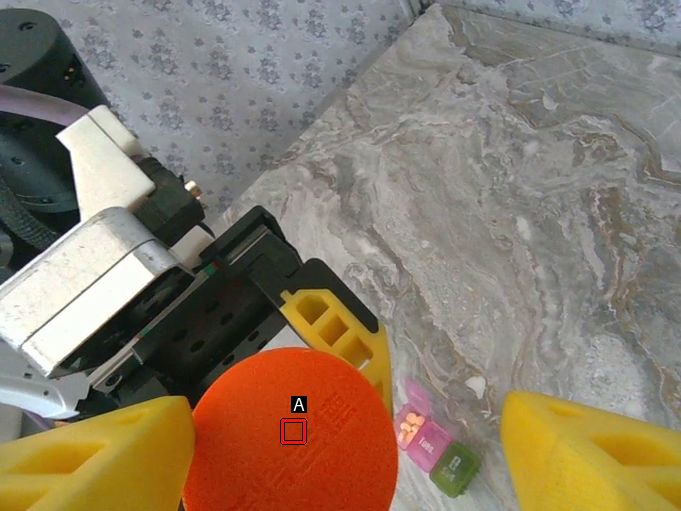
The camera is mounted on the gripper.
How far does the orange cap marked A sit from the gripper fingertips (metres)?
Close to 0.013 m.
